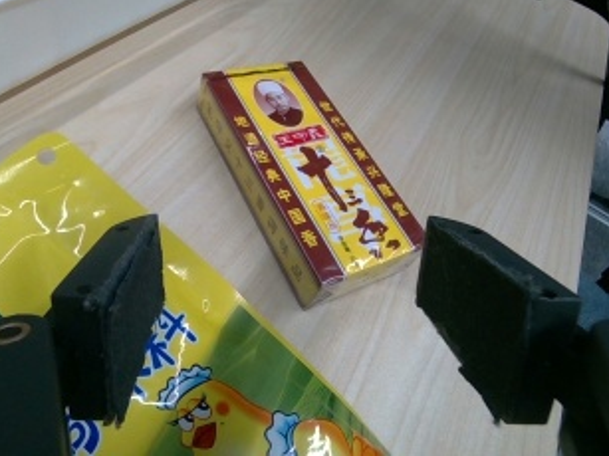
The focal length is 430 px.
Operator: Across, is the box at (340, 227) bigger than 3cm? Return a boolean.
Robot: True
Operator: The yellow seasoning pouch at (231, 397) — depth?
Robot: Approximately 13.4cm.
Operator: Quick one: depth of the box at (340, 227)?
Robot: Approximately 17.6cm.
